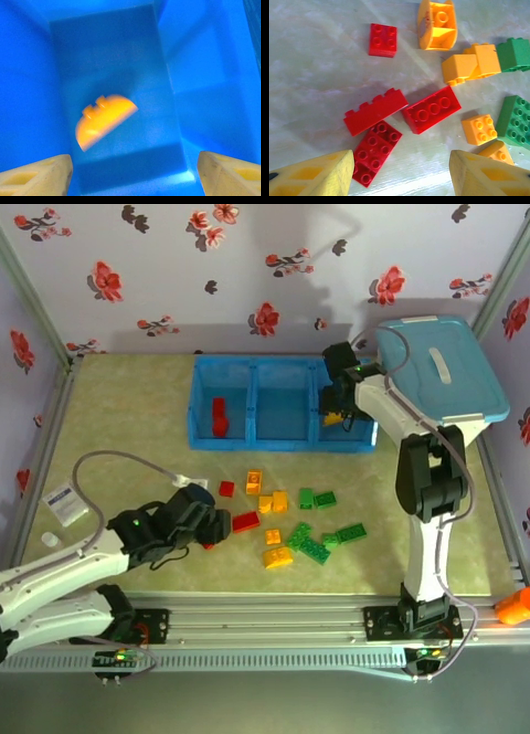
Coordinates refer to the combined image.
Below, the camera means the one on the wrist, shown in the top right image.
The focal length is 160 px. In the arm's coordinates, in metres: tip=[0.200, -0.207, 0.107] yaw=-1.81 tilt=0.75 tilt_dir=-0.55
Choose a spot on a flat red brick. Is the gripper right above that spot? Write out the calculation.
Flat red brick: pixel (373, 153)
Going straight down, the gripper lands at: (381, 139)
Error right in the image ~ -0.007 m
Error up in the image ~ -0.013 m
Image right, in the arm's axes = (cos(yaw), sin(yaw)) = (cos(-1.81), sin(-1.81)) = (-0.237, -0.972)
Image up, in the arm's axes = (-sin(yaw), cos(yaw)) = (0.972, -0.237)
Move = error right * image right + error up * image up = -0.007 * (-0.237, -0.972) + (-0.013) * (0.972, -0.237) = (-0.011, 0.010) m
Target = tip + move = (0.200, -0.207) + (-0.011, 0.010) = (0.189, -0.197) m
Length of the move = sqrt((-0.011)**2 + 0.010**2) = 0.015 m
Lined up (within 0.02 m)? 0.015 < 0.02, so yes
